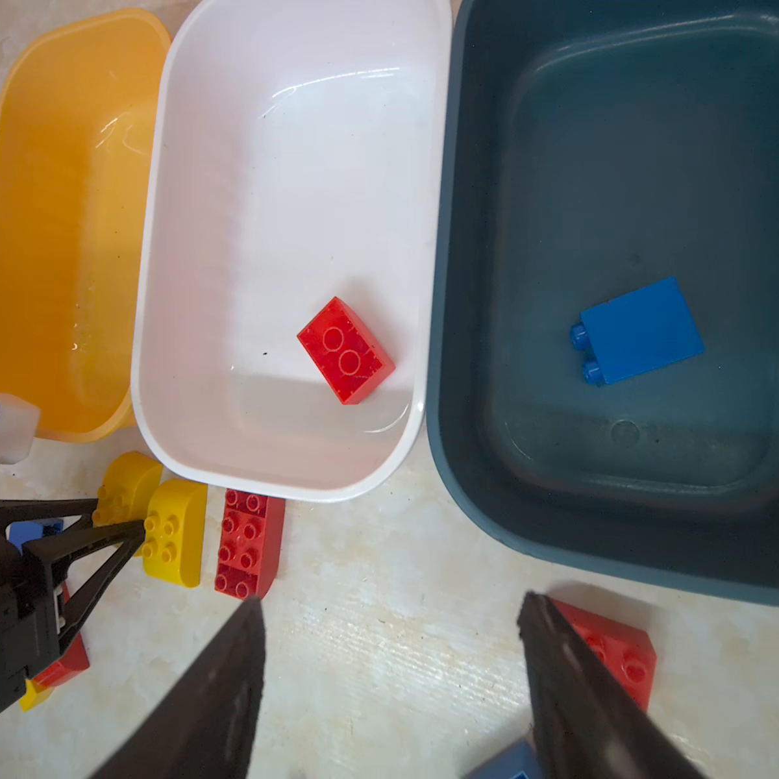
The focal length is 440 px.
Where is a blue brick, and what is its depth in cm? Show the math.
Position in the image: (639, 333)
Edge pixels: (619, 297), (648, 371)
Size in pixels = √((648 - 619)² + (371 - 297)²) = 79 px
Physical size ≈ 3.1 cm
Distance from the camera = focal length · physical size / size in pixels = 440 · 3.1 / 79 = 17.3 cm
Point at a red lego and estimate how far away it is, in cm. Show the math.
Position in the image: (341, 345)
Edge pixels: (316, 315), (373, 389)
Size in pixels = √((373 - 316)² + (389 - 315)²) = 93 px
Physical size ≈ 5.1 cm
Distance from the camera = focal length · physical size / size in pixels = 440 · 5.1 / 93 = 24.1 cm
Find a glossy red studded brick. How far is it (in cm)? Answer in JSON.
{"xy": [622, 644], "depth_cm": 19.1}
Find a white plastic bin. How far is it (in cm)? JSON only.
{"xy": [302, 111], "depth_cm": 28.5}
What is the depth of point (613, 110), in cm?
22.1
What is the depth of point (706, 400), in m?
0.198
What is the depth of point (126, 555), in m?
0.289
